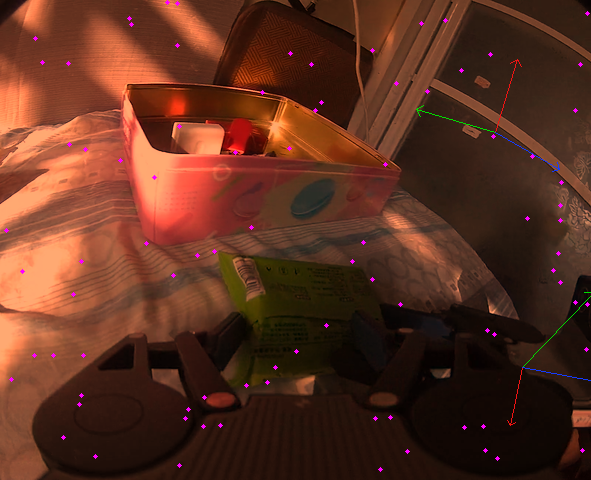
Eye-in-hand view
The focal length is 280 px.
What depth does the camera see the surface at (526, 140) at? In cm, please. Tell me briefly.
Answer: It's about 36.7 cm away.
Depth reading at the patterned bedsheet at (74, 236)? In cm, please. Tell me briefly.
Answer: 15.3 cm, roughly.
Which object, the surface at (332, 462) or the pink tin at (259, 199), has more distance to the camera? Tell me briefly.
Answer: The farther one is the pink tin at (259, 199).
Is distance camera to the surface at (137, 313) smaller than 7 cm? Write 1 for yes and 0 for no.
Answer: 0
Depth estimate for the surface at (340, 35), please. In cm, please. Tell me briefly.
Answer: It's about 43.8 cm away.
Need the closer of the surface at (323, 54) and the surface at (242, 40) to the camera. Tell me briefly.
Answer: The surface at (242, 40) is closer.
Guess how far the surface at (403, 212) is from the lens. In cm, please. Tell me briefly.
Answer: I'd estimate 41.3 cm.
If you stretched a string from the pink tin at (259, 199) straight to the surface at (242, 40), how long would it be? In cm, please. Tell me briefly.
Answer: Close to 35.3 cm.
